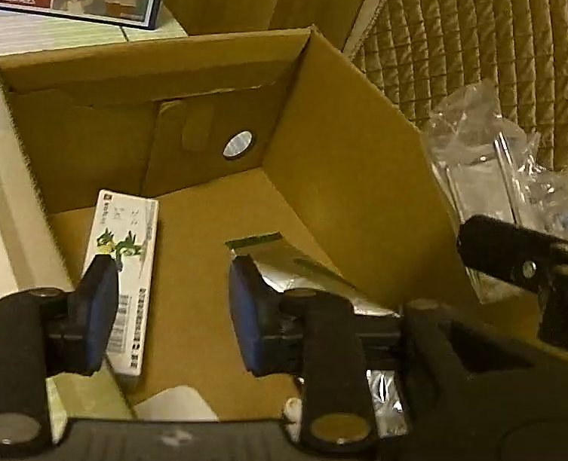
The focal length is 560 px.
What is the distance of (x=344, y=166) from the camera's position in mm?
381

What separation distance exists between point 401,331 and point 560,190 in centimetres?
14.5

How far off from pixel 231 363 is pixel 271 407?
1.38 inches

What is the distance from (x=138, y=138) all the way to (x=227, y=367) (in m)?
0.15

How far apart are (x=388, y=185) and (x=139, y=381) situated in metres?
0.19

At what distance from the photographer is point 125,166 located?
356 millimetres

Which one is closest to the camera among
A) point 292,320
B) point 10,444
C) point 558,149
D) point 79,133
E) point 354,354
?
point 10,444

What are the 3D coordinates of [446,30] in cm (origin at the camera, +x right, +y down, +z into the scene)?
(24.3, -27.6, 76.4)

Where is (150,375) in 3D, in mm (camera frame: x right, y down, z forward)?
(-71, 82, 305)

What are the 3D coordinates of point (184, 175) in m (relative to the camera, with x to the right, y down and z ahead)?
(-0.070, -0.038, 0.396)

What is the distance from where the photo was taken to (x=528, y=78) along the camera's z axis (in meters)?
0.69

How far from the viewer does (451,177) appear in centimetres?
20.3

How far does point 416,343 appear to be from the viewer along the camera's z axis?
0.286 ft

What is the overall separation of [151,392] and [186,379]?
0.86 inches

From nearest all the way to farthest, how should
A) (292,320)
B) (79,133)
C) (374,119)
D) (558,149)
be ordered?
(292,320), (79,133), (374,119), (558,149)

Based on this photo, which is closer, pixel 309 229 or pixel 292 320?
pixel 292 320

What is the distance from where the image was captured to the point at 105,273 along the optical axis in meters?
0.12

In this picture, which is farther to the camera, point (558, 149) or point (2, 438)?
point (558, 149)

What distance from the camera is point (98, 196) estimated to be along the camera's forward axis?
1.101ft

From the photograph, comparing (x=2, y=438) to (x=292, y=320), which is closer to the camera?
(x=2, y=438)

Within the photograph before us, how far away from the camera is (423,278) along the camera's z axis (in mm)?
346

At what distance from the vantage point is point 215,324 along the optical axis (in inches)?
13.44

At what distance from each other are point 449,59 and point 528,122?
0.15m
